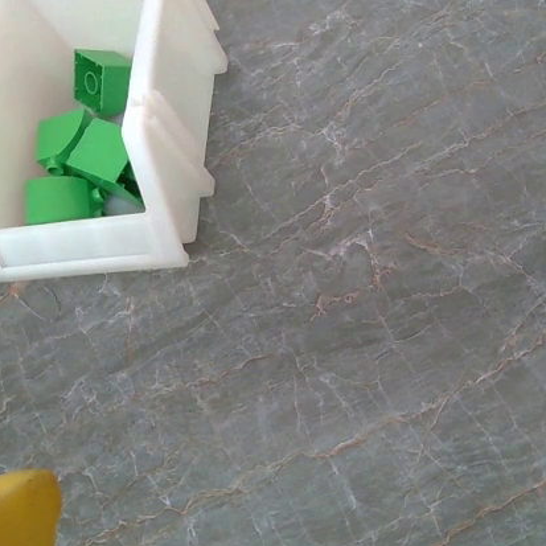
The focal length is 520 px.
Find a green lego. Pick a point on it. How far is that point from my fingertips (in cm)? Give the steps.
Where the fingertips would meet: at (322, 496), depth ≈ 9.3 cm
Green lego: at (60, 134), depth ≈ 29.6 cm
Ahead = object depth - fingertip depth = 29.6 - 9.3 = 20.3 cm
Right of the fingertips ≈ -15.0 cm
Down from the fingertips ≈ -13.2 cm
Distance = sqrt(ahead^2 + right^2 + down^2) = sqrt(20.3^2 + (-15.0)^2 + (-13.2)^2) = 28.5 cm
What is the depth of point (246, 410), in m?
0.250
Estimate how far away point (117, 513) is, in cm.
24.9
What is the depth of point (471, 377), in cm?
22.8
